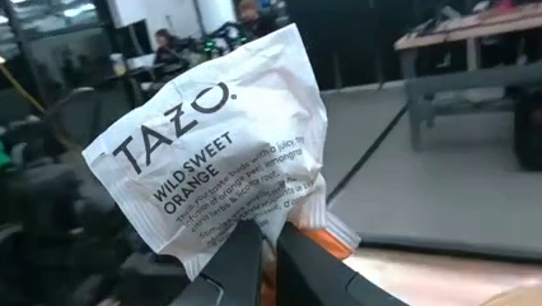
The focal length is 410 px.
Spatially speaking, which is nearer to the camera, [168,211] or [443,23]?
[168,211]

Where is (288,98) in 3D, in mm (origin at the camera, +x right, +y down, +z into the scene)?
(4, -14, 111)

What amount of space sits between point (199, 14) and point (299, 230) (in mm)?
4432

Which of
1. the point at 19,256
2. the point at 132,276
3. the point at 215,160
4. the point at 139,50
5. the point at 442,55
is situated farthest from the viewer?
the point at 139,50

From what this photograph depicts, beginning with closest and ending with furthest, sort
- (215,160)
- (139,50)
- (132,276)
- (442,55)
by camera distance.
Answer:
(215,160) < (132,276) < (442,55) < (139,50)

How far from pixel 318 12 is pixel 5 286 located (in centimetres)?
492.9

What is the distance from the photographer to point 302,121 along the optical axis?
0.109 meters

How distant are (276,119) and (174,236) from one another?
0.041 metres

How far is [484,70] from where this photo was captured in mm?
2807

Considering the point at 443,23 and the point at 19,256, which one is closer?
the point at 19,256

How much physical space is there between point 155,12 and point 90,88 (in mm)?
1184

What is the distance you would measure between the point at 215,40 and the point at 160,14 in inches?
28.61

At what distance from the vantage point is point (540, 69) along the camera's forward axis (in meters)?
2.572

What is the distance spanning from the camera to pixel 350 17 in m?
4.842

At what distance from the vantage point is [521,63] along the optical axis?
2756mm

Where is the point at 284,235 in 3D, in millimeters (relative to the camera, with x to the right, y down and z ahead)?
(3, 19, 95)

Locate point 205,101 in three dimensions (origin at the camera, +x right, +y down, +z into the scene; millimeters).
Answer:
(-17, -13, 107)

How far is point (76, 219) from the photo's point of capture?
1.315ft

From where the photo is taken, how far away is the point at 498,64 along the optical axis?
2.827 metres

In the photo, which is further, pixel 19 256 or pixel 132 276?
pixel 19 256

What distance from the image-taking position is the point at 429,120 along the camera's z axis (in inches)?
132.43

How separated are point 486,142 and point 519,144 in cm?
51.4

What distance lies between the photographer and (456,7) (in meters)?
3.261
